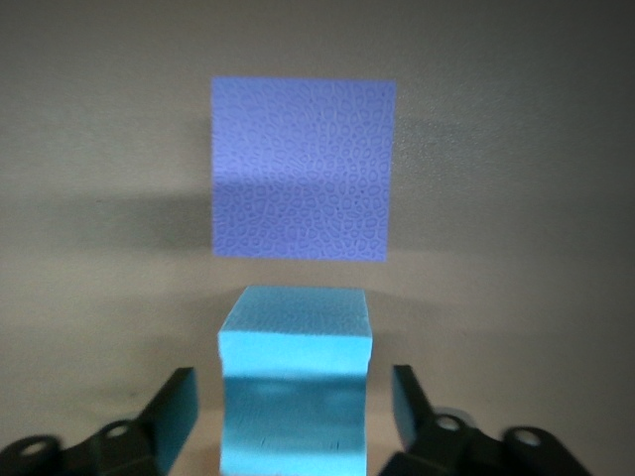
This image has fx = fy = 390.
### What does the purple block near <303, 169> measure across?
55 mm

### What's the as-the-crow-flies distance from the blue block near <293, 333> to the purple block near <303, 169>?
57 mm

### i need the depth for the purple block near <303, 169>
120 mm

